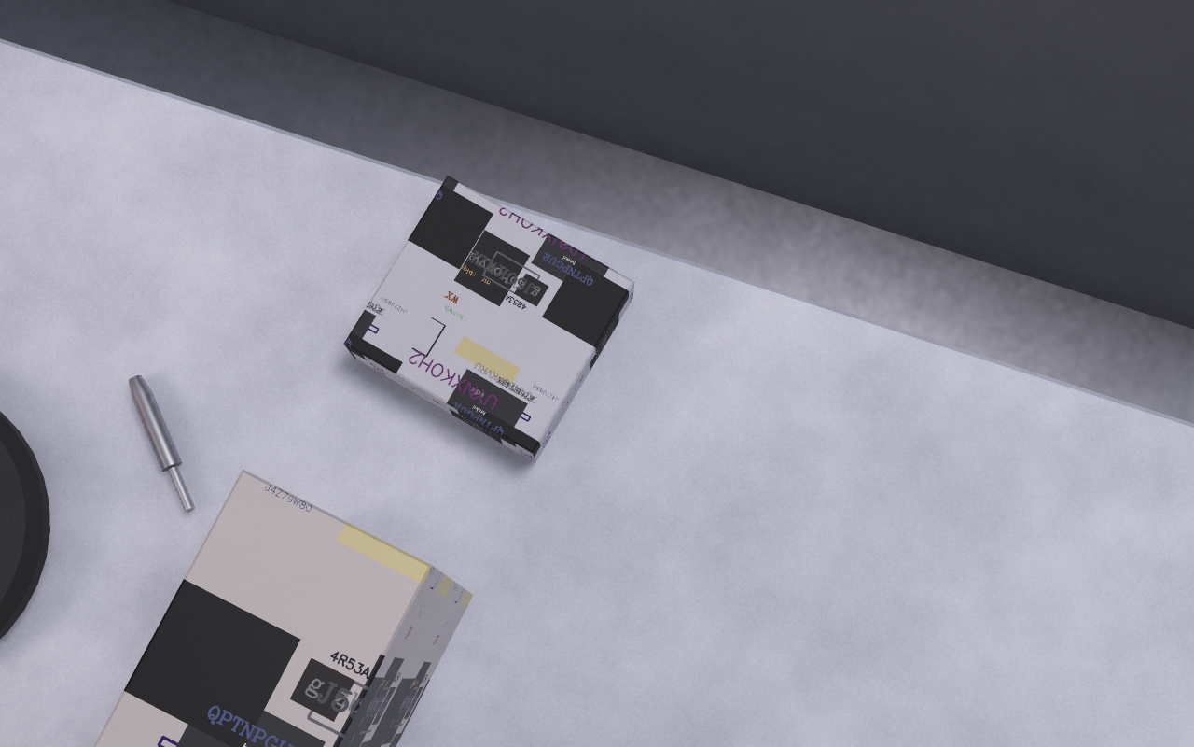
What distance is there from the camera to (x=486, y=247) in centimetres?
65.6

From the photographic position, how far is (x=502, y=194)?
1.47 metres

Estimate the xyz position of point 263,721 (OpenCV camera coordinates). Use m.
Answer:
(-0.091, 0.095, 0.491)

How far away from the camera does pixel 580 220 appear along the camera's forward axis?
146.1cm

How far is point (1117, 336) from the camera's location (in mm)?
1444

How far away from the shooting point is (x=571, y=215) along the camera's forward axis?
4.796 feet

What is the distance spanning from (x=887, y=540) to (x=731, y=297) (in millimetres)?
108

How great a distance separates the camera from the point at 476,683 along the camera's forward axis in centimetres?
65.9

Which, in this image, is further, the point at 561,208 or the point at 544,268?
the point at 561,208

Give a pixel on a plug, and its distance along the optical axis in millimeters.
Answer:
(159, 437), 667 millimeters

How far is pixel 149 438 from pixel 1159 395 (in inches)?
38.72

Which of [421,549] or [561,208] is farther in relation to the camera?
[561,208]

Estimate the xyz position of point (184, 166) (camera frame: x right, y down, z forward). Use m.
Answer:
(-0.158, -0.079, 0.692)

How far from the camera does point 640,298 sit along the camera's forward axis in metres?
0.68

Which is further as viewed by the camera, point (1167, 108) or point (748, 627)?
point (1167, 108)

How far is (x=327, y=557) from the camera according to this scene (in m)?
0.50

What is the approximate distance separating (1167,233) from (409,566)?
0.89 m

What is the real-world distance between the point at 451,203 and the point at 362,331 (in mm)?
57
